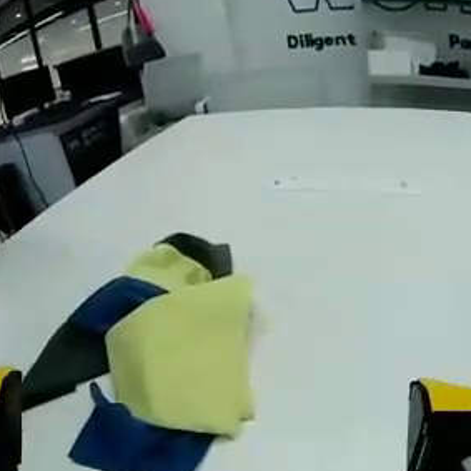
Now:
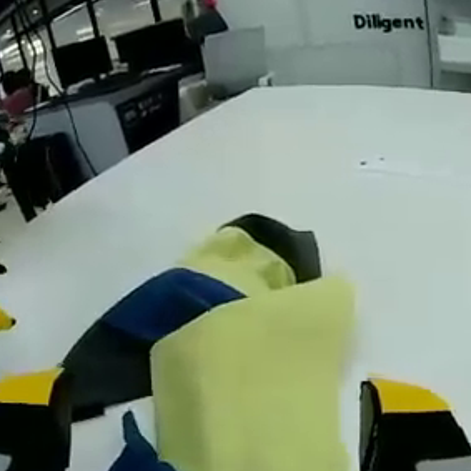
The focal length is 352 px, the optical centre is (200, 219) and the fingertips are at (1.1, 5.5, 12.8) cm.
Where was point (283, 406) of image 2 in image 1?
[202, 367]
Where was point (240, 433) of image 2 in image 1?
[173, 389]
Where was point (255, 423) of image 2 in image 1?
[182, 378]
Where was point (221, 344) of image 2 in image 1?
[153, 327]
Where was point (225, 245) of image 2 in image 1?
[158, 258]
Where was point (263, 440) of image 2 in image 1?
[190, 392]
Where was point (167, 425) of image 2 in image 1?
[122, 387]
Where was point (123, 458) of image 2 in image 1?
[94, 415]
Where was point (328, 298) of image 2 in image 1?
[231, 288]
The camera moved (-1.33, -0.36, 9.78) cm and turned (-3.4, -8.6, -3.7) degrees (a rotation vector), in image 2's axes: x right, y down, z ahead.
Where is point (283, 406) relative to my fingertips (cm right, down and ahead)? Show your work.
Match in image 1: (202, 367)
Lens distortion: too large to triangulate
Depth by eye ~ 18.8 cm
Right of the camera ~ 5.1 cm
Down from the camera ~ 11.4 cm
Offset = (right, down, depth) - fingertips = (5.1, 11.4, 18.8) - (1.1, 5.5, 12.8) = (4.0, 5.9, 6.0) cm
Between the fingers? no
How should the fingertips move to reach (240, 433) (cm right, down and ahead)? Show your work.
Match in image 1: (173, 389)
Lens distortion: too large to triangulate
Depth by eye ~ 17.1 cm
Right of the camera ~ 2.3 cm
Down from the camera ~ 12.1 cm
Offset = (right, down, depth) - fingertips = (2.3, 12.1, 17.1) - (1.1, 5.5, 12.8) = (1.2, 6.6, 4.3) cm
Between the fingers? no
